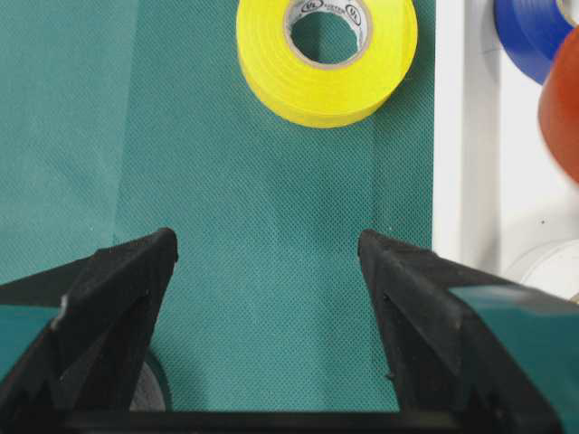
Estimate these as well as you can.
Input: Range to the surface at x=324, y=419?
a: 0.520 m
b: 0.079 m
c: 0.148 m
d: 0.277 m
Output: b
Input: The surface at x=256, y=174 to the surface at x=392, y=147, how far?
a: 0.035 m
b: 0.060 m
Output: b
Input: Find which of the surface at x=257, y=310 and the surface at x=494, y=292 lies farther from the camera.
a: the surface at x=257, y=310
b: the surface at x=494, y=292
Output: a
Input: How far is the surface at x=392, y=147 from where the picture was taken?
a: 0.254 m
b: 0.490 m
Output: a
Input: Which one is closer to the lens, the surface at x=154, y=122 or the surface at x=393, y=331, in this image?
a: the surface at x=154, y=122
b: the surface at x=393, y=331
Output: b
Input: How much distance separates the camera from the surface at x=256, y=174?
a: 0.144 m
b: 0.250 m
Output: b
